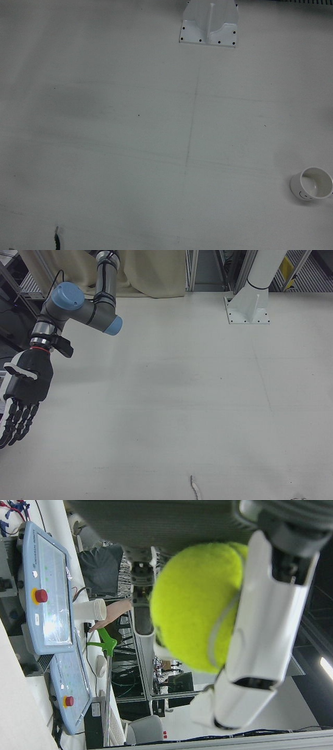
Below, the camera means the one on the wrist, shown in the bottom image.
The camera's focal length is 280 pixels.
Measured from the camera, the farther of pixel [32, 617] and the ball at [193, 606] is pixel [32, 617].
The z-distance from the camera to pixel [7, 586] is 59.3 centimetres.
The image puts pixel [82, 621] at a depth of 114.0 centimetres.
